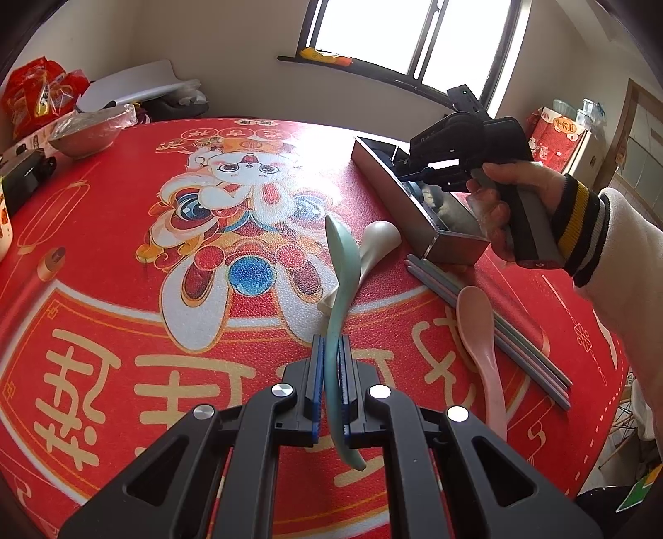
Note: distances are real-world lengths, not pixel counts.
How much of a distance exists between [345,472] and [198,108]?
1147 mm

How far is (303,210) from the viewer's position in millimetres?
255

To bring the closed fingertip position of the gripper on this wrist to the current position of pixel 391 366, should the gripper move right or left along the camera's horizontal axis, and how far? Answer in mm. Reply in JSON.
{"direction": "right", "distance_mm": 40}

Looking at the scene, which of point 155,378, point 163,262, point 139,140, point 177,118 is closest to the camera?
point 155,378

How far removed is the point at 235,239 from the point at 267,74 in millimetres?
1194

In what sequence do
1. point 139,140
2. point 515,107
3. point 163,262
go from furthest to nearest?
point 515,107
point 139,140
point 163,262

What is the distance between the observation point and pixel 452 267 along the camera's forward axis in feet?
0.805

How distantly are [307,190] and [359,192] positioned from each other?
70mm

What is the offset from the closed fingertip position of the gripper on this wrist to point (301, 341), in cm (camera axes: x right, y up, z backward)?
(-1.7, -0.5, -2.1)

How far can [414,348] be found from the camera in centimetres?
16.5

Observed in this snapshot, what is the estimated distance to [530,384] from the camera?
0.516 ft

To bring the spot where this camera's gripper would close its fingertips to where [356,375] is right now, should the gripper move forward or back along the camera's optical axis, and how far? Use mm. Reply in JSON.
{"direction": "back", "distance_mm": 41}

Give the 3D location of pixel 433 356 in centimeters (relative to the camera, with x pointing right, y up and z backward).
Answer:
(7.3, -5.7, -16.3)

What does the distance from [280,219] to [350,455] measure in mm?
202

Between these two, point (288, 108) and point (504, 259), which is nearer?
point (504, 259)

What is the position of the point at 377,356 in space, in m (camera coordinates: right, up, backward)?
(0.031, -0.051, -0.155)

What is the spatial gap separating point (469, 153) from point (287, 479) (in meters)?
0.276

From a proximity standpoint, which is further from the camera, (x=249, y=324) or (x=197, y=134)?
(x=197, y=134)

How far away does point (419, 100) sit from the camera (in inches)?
45.89

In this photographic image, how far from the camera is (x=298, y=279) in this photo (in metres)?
0.186

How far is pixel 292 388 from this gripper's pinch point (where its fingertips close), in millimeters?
54

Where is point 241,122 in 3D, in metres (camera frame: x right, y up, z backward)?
(-0.196, 0.341, -0.470)

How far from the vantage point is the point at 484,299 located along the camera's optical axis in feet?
0.608

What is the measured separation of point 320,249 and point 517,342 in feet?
0.663

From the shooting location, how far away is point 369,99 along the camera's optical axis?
112.3cm

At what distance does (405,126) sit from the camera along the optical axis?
1.281m
